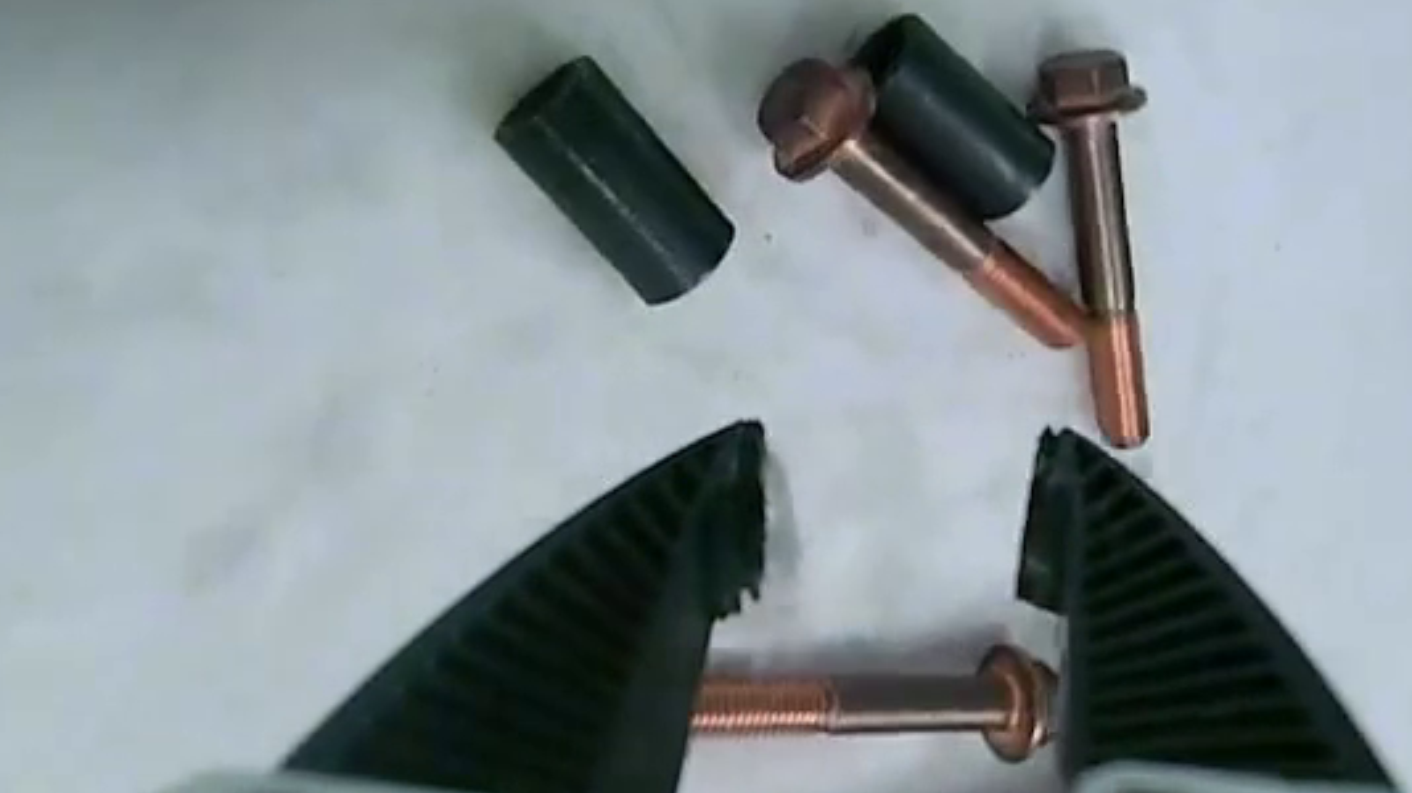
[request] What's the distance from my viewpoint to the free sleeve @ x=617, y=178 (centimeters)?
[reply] 16.7
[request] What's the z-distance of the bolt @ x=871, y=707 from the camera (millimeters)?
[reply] 211
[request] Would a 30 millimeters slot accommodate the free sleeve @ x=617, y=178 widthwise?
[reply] yes
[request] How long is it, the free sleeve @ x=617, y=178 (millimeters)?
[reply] 37
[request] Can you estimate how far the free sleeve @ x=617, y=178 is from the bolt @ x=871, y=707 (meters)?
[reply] 0.107
